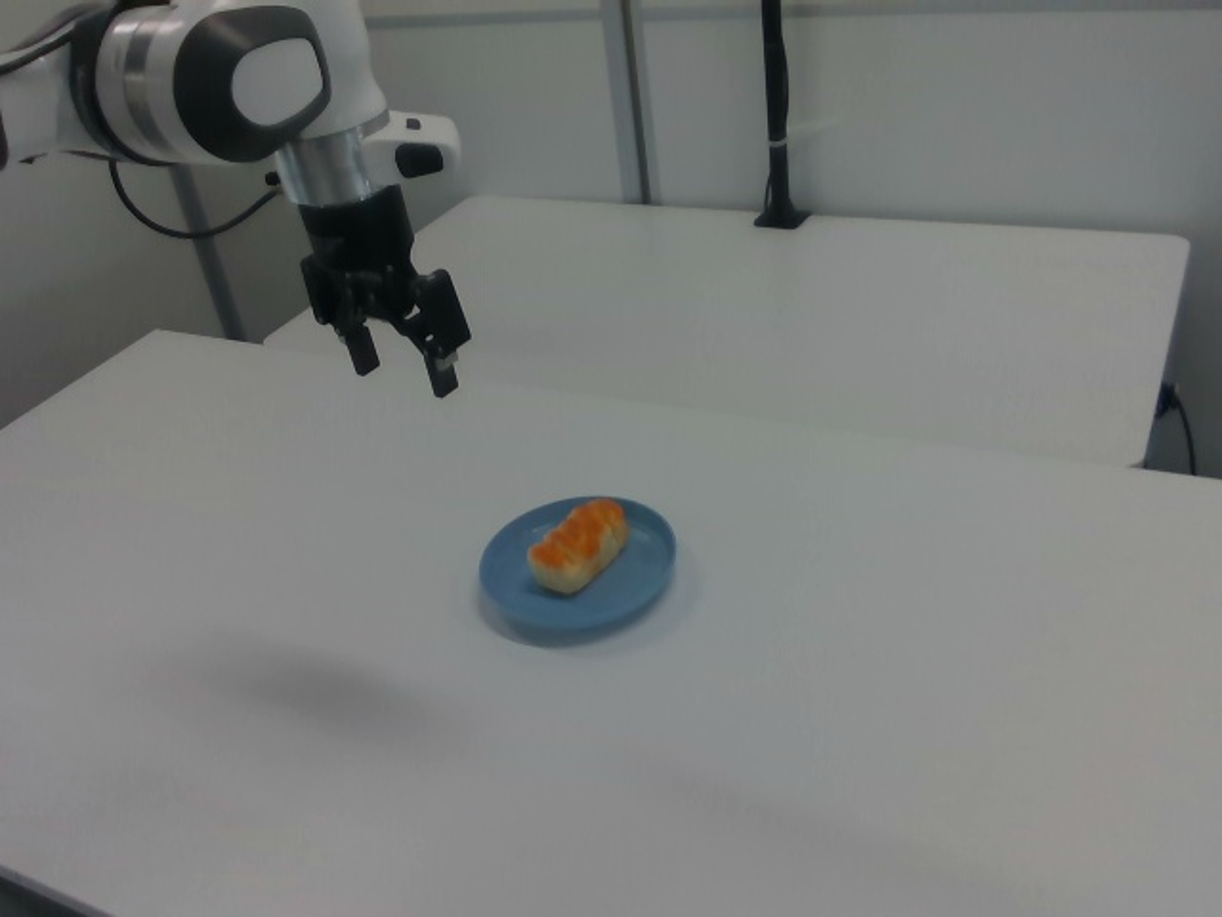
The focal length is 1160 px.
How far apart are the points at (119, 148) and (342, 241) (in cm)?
15.7
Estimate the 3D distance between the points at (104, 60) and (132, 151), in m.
0.059
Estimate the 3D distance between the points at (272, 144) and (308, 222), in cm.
10.9
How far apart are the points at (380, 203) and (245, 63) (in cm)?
15.7
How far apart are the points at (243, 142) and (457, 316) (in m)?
0.210
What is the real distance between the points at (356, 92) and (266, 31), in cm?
9.1
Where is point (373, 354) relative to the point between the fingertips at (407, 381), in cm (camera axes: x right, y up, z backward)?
-3.2, 2.4, -2.3
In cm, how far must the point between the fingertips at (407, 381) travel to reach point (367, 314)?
6.7
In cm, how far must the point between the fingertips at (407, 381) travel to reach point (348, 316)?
7.1
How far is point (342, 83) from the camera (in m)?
0.774
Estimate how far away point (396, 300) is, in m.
0.867
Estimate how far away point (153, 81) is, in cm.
68.5
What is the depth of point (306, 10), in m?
0.737
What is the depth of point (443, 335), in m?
0.856
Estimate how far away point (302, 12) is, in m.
0.735
